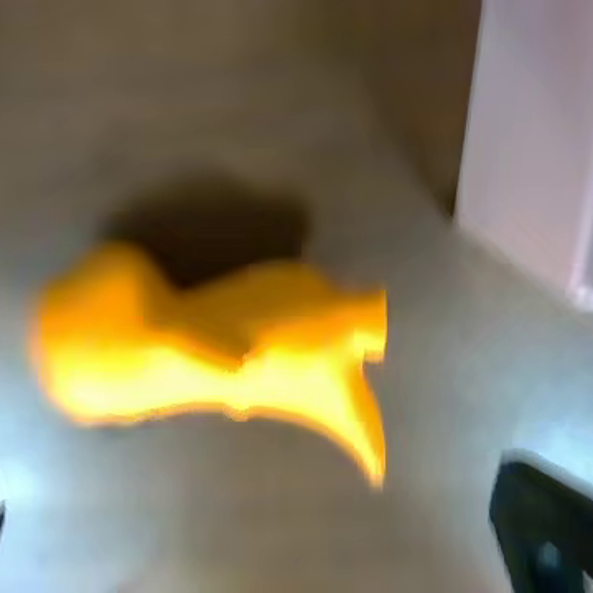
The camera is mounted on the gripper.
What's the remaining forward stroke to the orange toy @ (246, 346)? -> About 9.1 centimetres along the axis.
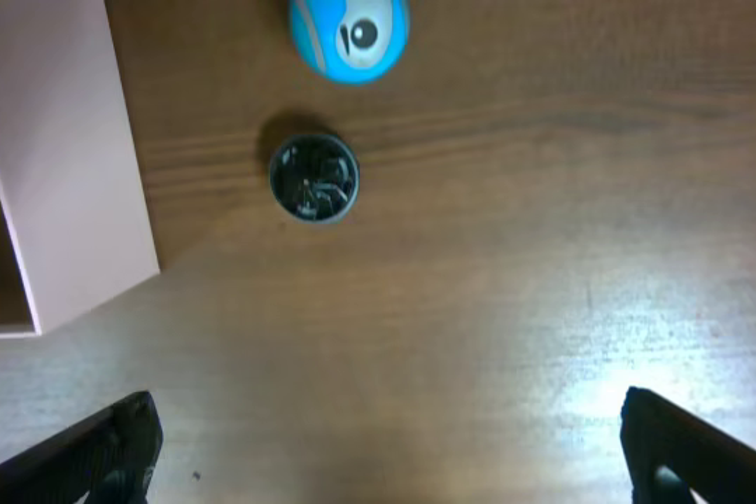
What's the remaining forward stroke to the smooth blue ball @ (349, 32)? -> About 15.8 centimetres along the axis.
